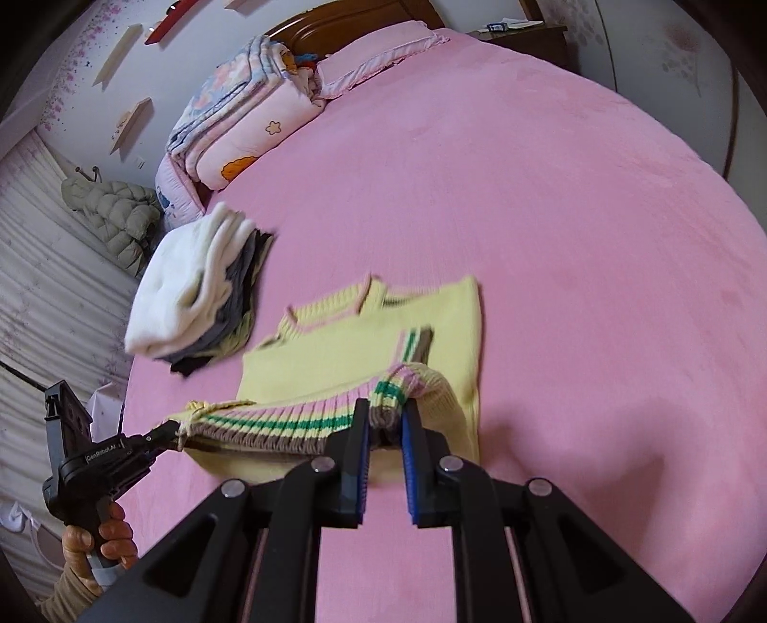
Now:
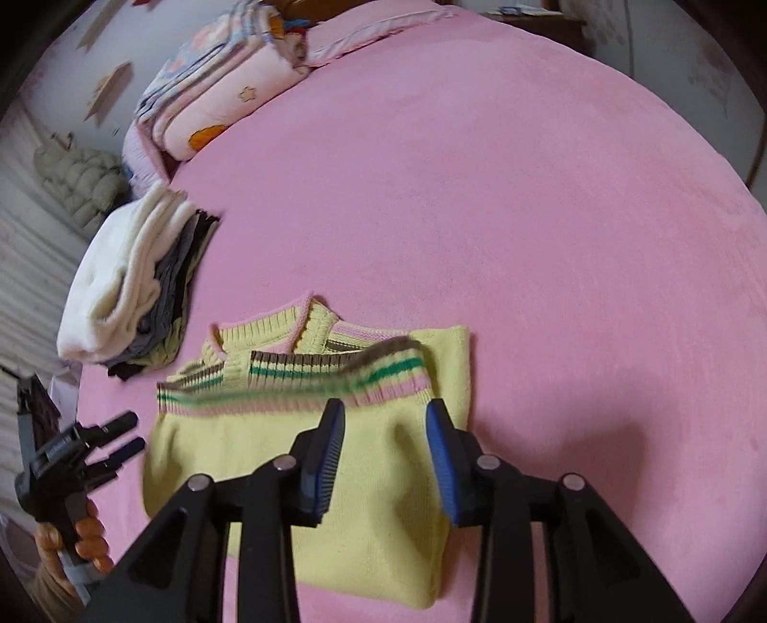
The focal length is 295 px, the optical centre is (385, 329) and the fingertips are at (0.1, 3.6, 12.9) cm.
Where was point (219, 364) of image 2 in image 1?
[295, 335]
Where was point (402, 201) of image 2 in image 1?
[427, 208]
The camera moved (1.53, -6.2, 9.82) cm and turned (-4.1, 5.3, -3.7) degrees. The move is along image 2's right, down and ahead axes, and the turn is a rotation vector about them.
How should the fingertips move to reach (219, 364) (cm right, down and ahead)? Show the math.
Match in image 1: (295, 335)
Lens distortion: too large to triangulate
Depth by eye ~ 22.5 cm
Right of the camera ~ -14.4 cm
Down from the camera ~ 3.1 cm
Offset = (right, down, depth) - fingertips = (-14.4, 3.1, 22.5) - (0.1, 3.6, 12.9) = (-14.5, -0.5, 9.6) cm
Between the fingers? no
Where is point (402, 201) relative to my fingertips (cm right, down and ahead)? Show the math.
Match in image 1: (427, 208)
Lens distortion: too large to triangulate
Depth by eye ~ 24.7 cm
Right of the camera ~ 1.6 cm
Down from the camera ~ -11.6 cm
Offset = (right, down, depth) - fingertips = (1.6, -11.6, 24.7) - (0.1, 3.6, 12.9) = (1.5, -15.2, 11.8) cm
Between the fingers? no
